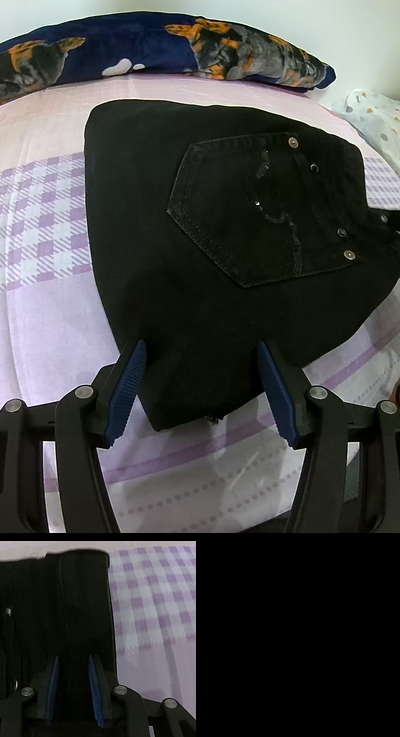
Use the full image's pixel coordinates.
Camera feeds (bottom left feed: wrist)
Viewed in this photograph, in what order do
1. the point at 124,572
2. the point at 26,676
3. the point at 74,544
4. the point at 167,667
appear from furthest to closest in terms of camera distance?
the point at 74,544
the point at 124,572
the point at 167,667
the point at 26,676

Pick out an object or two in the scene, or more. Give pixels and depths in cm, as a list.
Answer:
- pants (20, 636): 12.6 cm

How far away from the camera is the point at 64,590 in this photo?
5.08 inches

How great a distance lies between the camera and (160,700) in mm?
137

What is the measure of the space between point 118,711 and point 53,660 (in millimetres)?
55

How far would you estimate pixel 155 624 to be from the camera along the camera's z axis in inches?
6.42

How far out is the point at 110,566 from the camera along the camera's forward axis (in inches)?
7.69

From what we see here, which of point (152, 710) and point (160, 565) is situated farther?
point (160, 565)

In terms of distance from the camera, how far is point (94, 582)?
13.3 centimetres

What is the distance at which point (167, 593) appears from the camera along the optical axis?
0.174 meters

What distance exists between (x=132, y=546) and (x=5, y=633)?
200 millimetres

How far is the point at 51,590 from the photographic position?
130 mm

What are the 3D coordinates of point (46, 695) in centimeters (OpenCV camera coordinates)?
(-2.5, 2.9, 7.7)

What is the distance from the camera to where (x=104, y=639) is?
4.95 inches

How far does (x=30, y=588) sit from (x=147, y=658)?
0.402ft

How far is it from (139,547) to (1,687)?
0.237 meters

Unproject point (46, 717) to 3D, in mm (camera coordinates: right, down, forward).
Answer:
(-21, 35, 65)

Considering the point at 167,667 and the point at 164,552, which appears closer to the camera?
the point at 167,667
